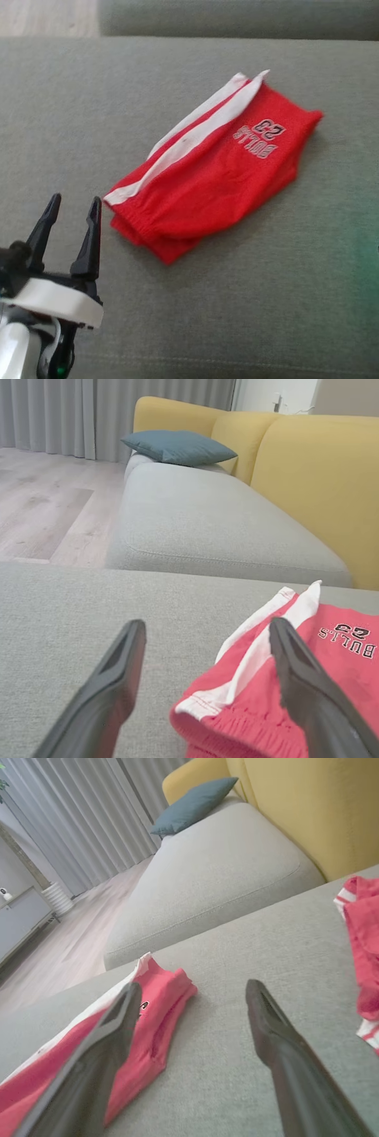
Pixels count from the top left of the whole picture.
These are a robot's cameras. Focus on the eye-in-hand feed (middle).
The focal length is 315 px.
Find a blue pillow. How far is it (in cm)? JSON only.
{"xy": [178, 447], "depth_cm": 158.0}
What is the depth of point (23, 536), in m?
1.369
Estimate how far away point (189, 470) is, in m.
1.392
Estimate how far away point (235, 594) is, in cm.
42.5
